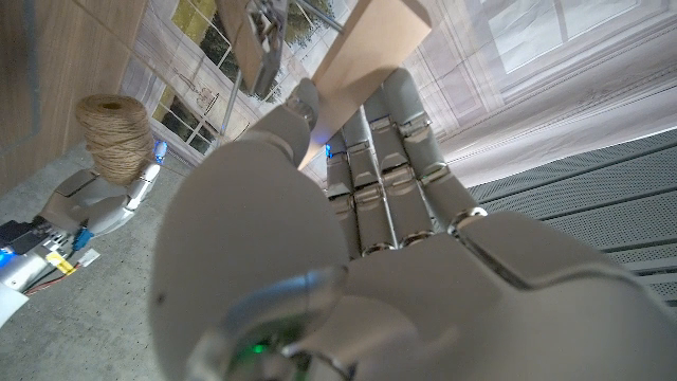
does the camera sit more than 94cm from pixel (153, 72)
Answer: No.
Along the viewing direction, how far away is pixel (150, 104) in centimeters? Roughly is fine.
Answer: Around 76cm.
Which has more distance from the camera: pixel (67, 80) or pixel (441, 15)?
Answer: Pixel (67, 80).
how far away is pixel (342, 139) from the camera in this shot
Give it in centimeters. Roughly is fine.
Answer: Around 14cm.
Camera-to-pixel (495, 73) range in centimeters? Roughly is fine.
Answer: Around 48cm.
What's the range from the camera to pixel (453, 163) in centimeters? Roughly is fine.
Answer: Around 65cm.
